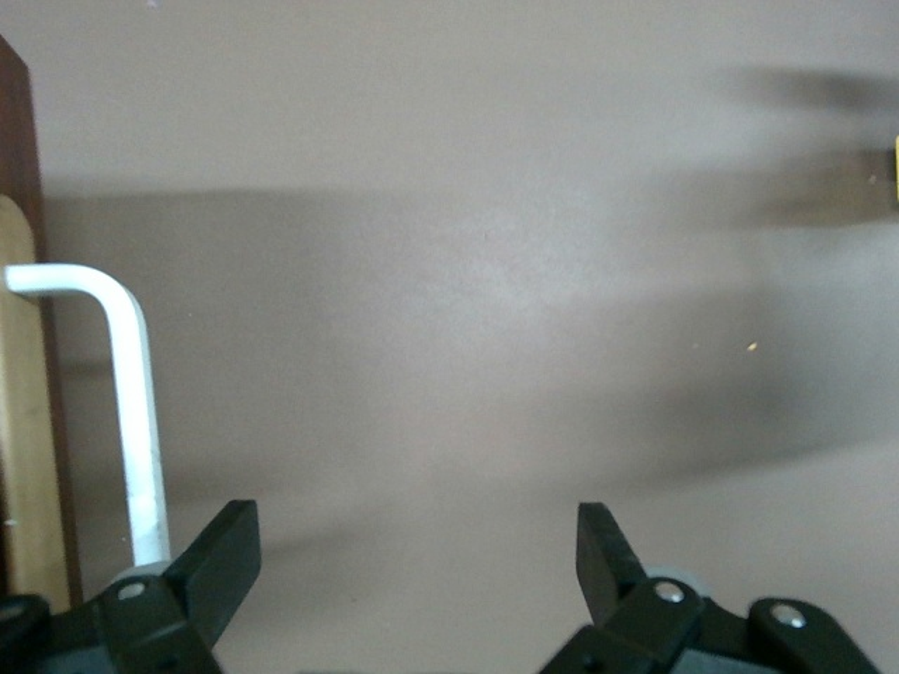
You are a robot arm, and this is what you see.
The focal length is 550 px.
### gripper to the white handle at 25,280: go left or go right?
Left.

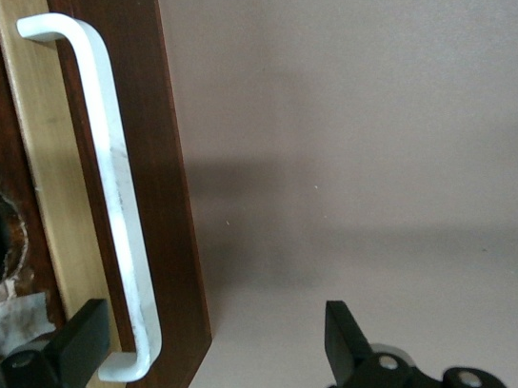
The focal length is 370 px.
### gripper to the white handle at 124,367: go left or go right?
Left.

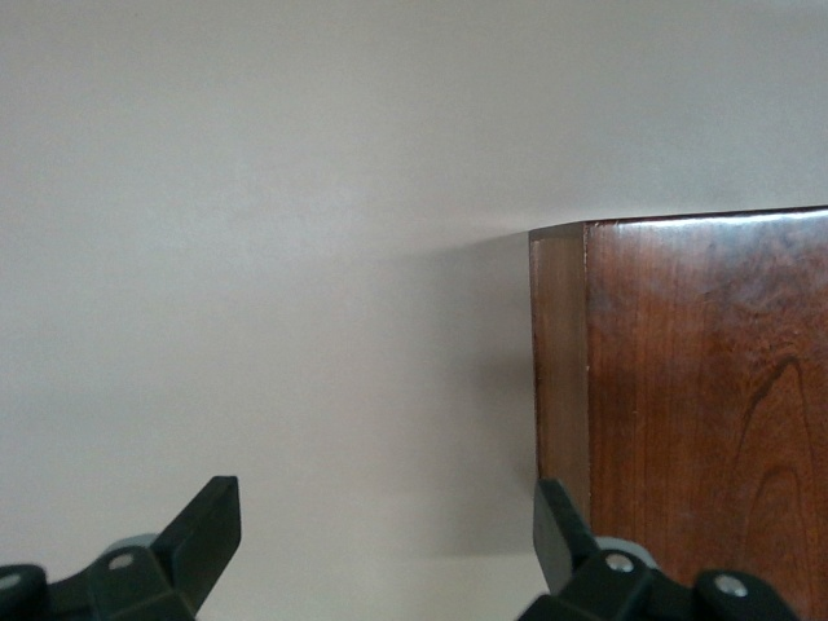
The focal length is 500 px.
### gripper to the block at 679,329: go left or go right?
Right.

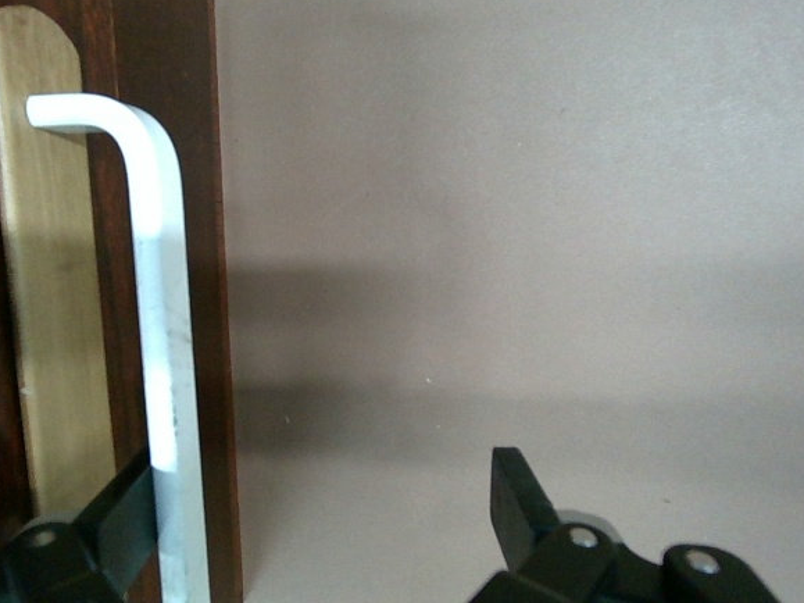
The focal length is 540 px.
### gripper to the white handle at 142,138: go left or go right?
Left.

